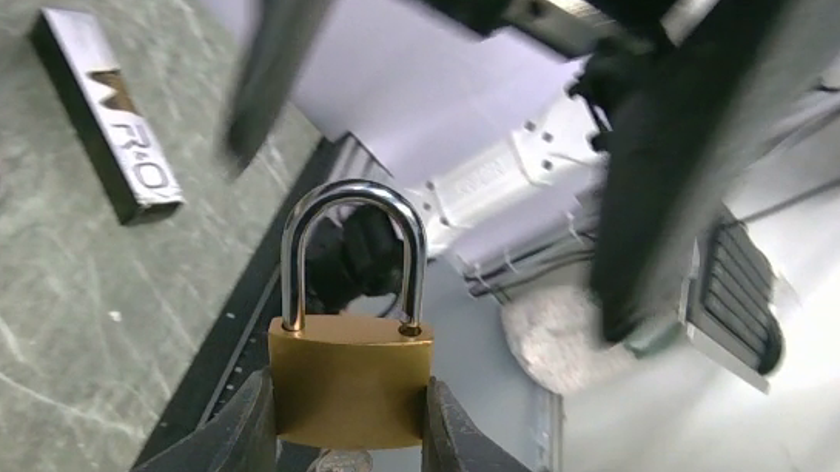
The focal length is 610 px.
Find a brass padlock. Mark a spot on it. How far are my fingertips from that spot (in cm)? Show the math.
Where the fingertips would meet: pixel (359, 392), depth ≈ 14.9 cm
Brass padlock: pixel (349, 370), depth ≈ 13.5 cm
Ahead = object depth - fingertip depth = 13.5 - 14.9 = -1.4 cm
Right of the fingertips ≈ -0.2 cm
Down from the fingertips ≈ -0.6 cm
Total distance = sqrt(ahead^2 + right^2 + down^2) = sqrt((-1.4)^2 + (-0.2)^2 + (-0.6)^2) = 1.5 cm
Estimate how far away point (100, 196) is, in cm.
51.3
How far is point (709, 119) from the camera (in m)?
0.102
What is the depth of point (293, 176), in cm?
72.8
